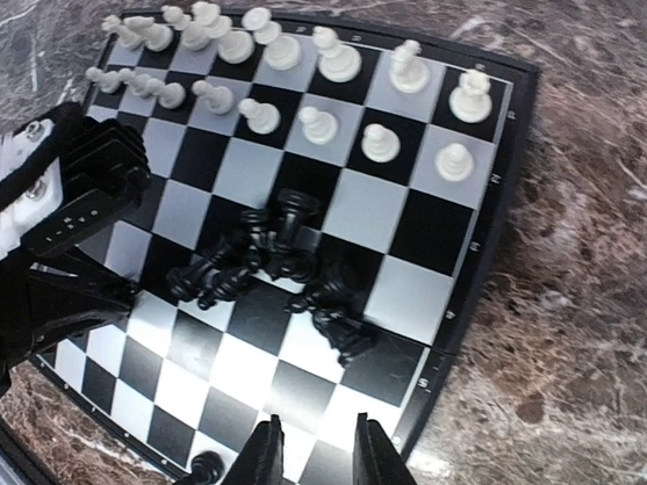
Query: Farther one, the spot at pixel (x=645, y=345) or the spot at pixel (x=159, y=400)?
a) the spot at pixel (x=645, y=345)
b) the spot at pixel (x=159, y=400)
Result: b)
Query: Of the two, the spot at pixel (x=484, y=311) and the spot at pixel (x=21, y=398), which one is farther back?
a) the spot at pixel (x=21, y=398)
b) the spot at pixel (x=484, y=311)
Result: a)
Query: What depth does the camera see the spot at pixel (x=441, y=161) at?
a) 286 millimeters
b) 868 millimeters
c) 164 millimeters
d) 499 millimeters
Result: c)
Query: How much distance separates the camera from the spot at pixel (x=171, y=398)?
a) 311 millimeters
b) 204 millimeters
Result: b)
